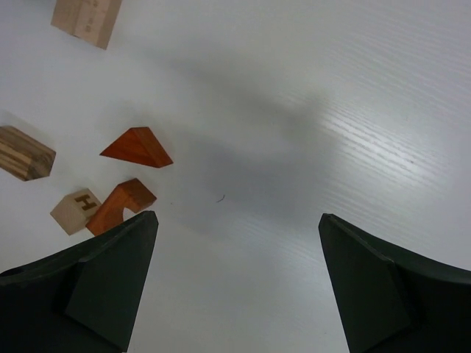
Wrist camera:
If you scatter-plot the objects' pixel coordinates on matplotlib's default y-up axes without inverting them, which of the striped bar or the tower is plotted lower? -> The tower
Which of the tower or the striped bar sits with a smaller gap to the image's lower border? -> The striped bar
